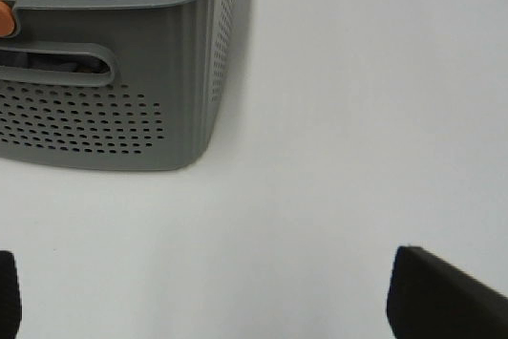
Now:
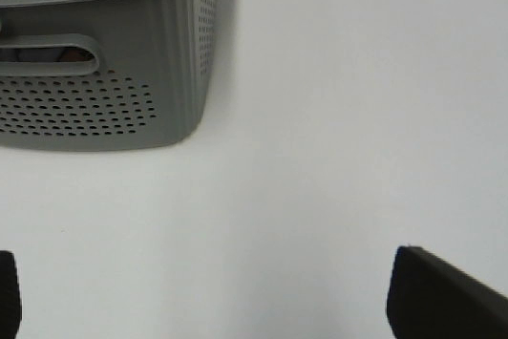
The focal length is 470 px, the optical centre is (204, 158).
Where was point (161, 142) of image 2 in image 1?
[166, 166]
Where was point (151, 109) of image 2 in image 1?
[159, 129]
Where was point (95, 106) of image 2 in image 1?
[104, 121]
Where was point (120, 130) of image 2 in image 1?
[126, 149]
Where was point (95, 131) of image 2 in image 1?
[101, 148]
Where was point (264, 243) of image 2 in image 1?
[263, 277]
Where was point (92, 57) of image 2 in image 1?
[107, 70]
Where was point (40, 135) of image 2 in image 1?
[44, 148]
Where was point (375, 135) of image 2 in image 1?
[382, 176]
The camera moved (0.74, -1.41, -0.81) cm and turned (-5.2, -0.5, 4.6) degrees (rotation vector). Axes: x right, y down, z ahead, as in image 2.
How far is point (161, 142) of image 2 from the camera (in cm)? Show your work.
Match in image 1: (166, 166)
Lens distortion: small
With the camera's turn undone = (166, 166) rotated by (5.2, 0.5, -4.6) degrees = (169, 126)
Disparity in y = 126 - 142 = -16 px
Pixels from centre = 126 - 158 = -32 px
Depth = (focal length · move down - pixels from centre · move ahead) / disparity = (470 · (-1.41) - (-32) · (-0.81)) / (-16) = (-662.7 - 25.92) / (-16) = -688.62 / (-16) = 43.0 cm
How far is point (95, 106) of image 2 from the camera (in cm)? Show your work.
Match in image 1: (104, 121)
Lens distortion: small
With the camera's turn undone = (104, 121) rotated by (5.2, 0.5, -4.6) degrees = (103, 86)
Disparity in y = 86 - 106 = -20 px
Pixels from centre = 86 - 158 = -72 px
Depth = (focal length · move down - pixels from centre · move ahead) / disparity = (470 · (-1.41) - (-72) · (-0.81)) / (-20) = (-662.7 - 58.32) / (-20) = -721.02 / (-20) = 36.1 cm
